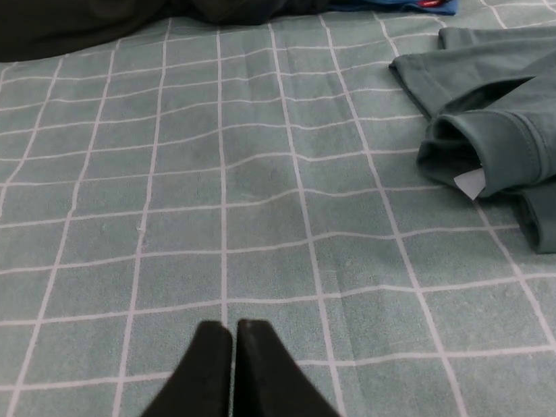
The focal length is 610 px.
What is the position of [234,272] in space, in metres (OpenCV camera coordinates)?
(-0.022, 0.033, 0.313)

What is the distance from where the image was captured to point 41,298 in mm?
307

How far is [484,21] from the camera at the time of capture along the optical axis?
20.69 inches

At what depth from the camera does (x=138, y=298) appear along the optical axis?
30.3cm

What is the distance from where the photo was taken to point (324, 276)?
30.8 centimetres

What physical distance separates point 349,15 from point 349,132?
0.632 feet

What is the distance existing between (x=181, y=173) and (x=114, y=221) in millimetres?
57

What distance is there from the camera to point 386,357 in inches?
10.57

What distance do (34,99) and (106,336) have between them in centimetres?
27.1

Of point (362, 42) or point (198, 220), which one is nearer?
point (198, 220)

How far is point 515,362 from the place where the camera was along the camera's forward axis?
0.873 ft

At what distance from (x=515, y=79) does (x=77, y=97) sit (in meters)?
0.32

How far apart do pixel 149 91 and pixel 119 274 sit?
0.666 feet

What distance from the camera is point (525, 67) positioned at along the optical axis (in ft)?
1.40

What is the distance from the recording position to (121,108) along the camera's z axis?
18.00 inches

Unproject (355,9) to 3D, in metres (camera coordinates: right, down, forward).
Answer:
(0.070, -0.180, 0.562)

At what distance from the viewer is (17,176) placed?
0.40 meters

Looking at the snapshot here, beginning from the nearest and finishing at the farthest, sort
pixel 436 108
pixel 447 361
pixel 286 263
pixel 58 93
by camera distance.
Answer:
pixel 447 361
pixel 286 263
pixel 436 108
pixel 58 93

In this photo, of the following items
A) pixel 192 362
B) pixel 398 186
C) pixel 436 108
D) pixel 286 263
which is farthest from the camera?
pixel 436 108

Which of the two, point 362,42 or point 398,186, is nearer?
point 398,186

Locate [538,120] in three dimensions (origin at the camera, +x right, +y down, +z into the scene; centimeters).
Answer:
(12.1, -4.1, 29.9)

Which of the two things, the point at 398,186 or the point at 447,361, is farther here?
the point at 398,186

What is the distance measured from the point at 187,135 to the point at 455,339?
22.8 centimetres
